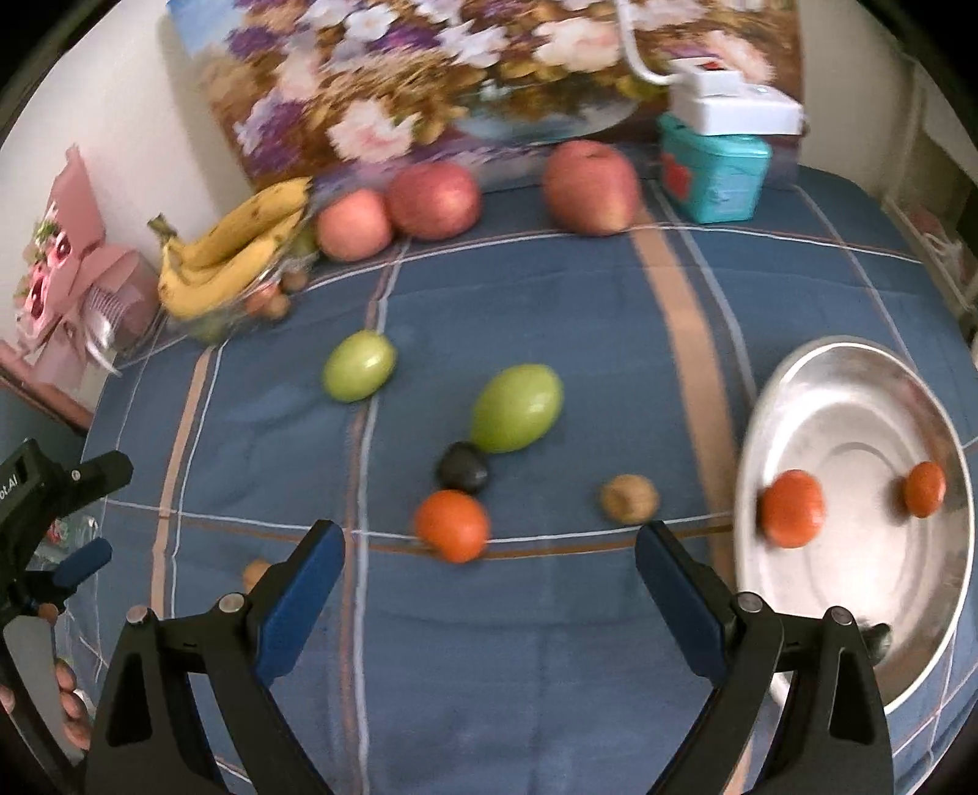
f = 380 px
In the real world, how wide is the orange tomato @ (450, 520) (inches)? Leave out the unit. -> 1.4
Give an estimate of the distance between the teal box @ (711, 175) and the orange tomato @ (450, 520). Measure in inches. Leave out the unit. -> 12.0
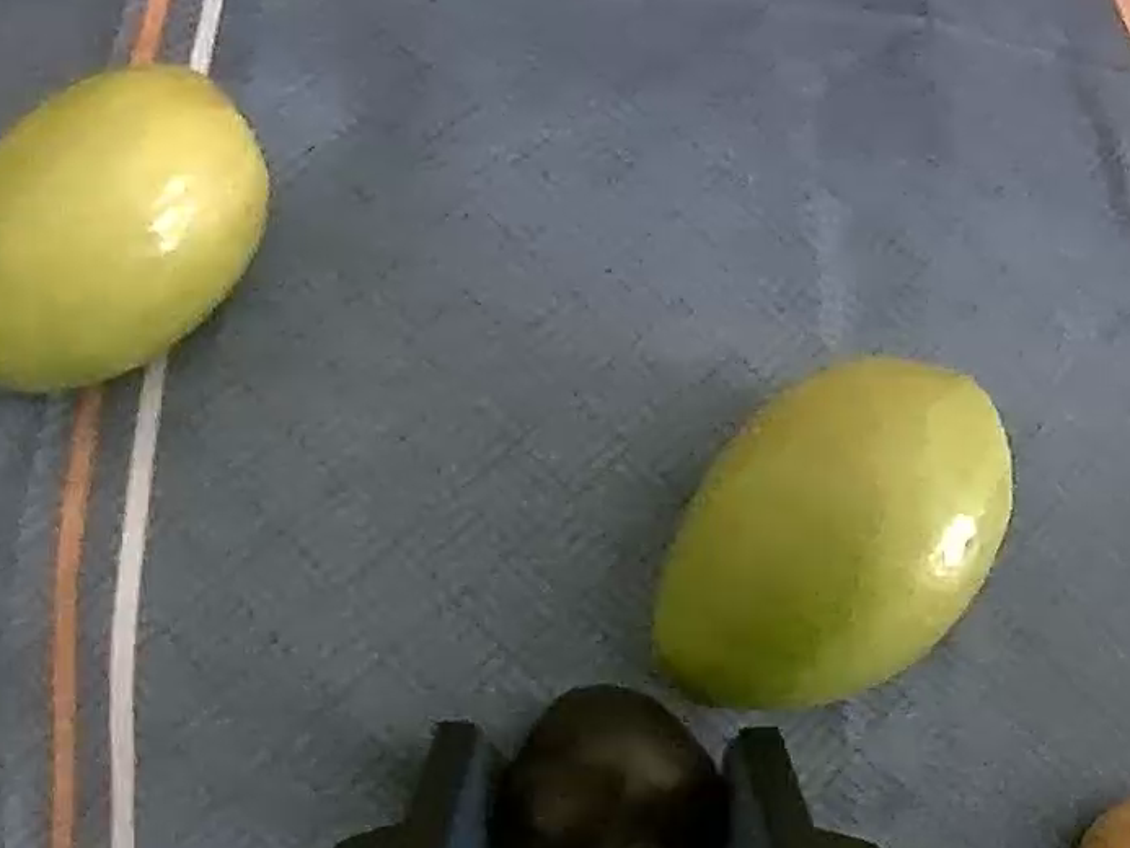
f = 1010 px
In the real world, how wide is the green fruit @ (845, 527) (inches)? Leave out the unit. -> 1.4
